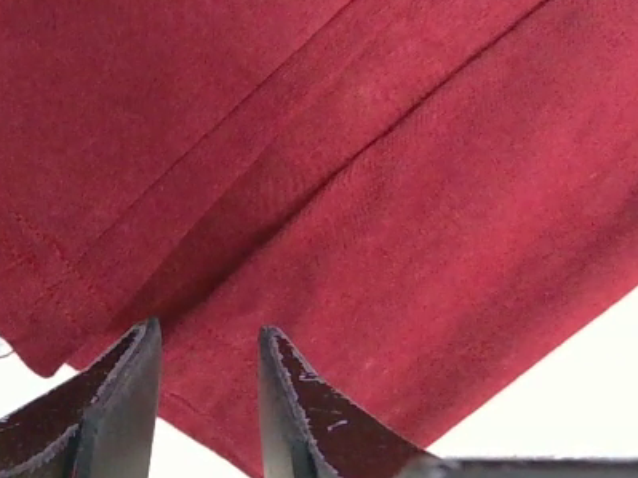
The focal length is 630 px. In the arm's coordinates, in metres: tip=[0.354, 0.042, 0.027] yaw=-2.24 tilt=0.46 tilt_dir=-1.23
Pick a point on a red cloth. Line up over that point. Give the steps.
Red cloth: pixel (397, 120)
Going straight down, the gripper lands at: (195, 304)
Offset right in the picture ≈ 0.053 m
Offset up in the picture ≈ 0.044 m
Picture right, in the arm's axes = (cos(yaw), sin(yaw)) = (cos(-2.24), sin(-2.24)) = (-0.620, -0.784)
Picture up, in the arm's axes = (-sin(yaw), cos(yaw)) = (0.784, -0.620)
Move = offset right · picture right + offset up · picture up = 0.053 · (-0.620, -0.784) + 0.044 · (0.784, -0.620) = (0.002, -0.069) m
Target = tip + move = (0.354, 0.042) + (0.002, -0.069) = (0.356, -0.027) m
Distance to move = √(0.002² + (-0.069)²) = 0.069 m
Lined up already (within 0.02 m)? 0.069 ≥ 0.02, so no
